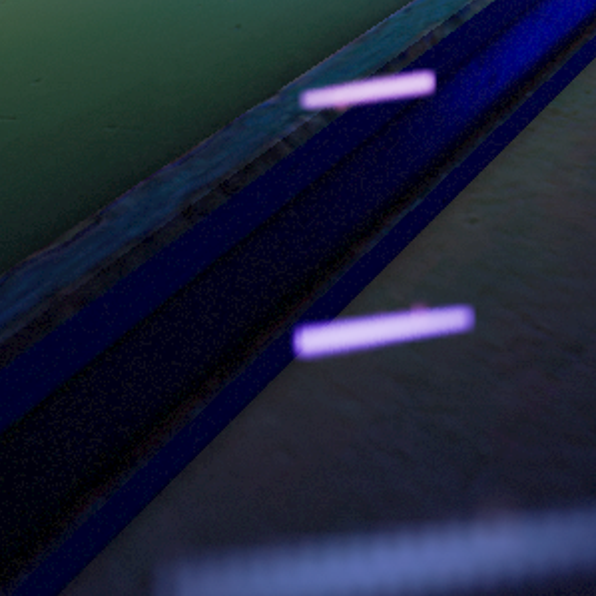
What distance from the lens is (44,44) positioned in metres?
1.76

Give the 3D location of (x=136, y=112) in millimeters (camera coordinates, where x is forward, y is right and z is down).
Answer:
(1384, -344, -409)

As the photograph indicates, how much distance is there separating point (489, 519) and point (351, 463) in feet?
1.02

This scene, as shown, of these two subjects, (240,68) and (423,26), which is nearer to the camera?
(423,26)

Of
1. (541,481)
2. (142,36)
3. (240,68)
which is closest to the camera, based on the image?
(541,481)

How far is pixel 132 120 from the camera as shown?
1.36 metres

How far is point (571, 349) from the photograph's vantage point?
1503 mm

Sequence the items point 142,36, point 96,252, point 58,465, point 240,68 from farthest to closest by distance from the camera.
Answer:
point 142,36 → point 240,68 → point 58,465 → point 96,252

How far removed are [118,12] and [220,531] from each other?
1.40m

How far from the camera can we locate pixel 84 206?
46.6 inches

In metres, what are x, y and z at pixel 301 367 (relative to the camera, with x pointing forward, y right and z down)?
(1.67, 0.02, 0.16)

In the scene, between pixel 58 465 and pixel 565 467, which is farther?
pixel 565 467

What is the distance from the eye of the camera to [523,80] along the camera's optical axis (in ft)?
4.68

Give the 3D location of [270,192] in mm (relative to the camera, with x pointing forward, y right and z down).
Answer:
(942, -38, -161)

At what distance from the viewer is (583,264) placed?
1.66 metres

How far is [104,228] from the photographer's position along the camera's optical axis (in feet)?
2.89

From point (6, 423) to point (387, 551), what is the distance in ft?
2.64

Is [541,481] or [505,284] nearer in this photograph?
[541,481]

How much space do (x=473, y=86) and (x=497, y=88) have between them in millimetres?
110

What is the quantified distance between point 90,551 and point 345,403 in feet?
2.27

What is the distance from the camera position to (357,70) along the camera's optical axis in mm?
1024

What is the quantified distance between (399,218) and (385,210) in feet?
0.11

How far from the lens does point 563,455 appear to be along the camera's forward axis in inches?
53.2
